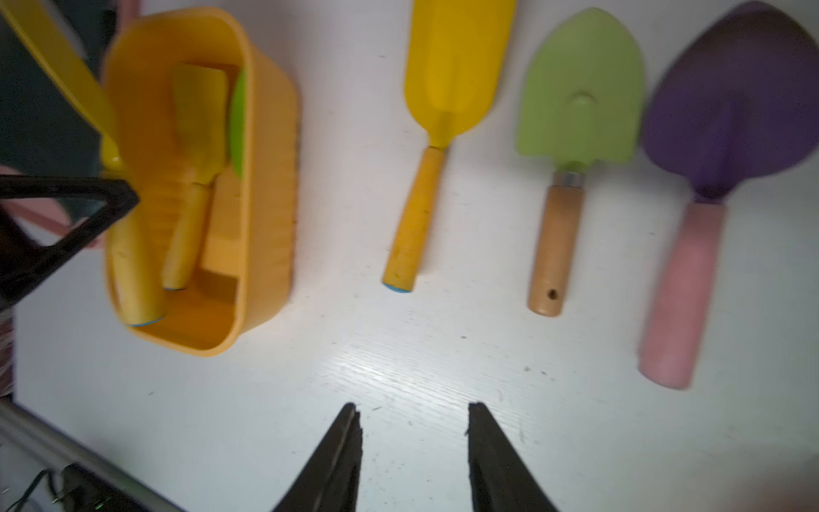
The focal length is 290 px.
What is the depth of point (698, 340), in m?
0.166
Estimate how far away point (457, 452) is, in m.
0.234
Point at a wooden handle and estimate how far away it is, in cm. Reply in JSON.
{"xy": [410, 235], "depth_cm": 20.6}
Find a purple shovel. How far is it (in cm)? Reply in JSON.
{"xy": [732, 116], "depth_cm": 15.9}
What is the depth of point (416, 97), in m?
0.213
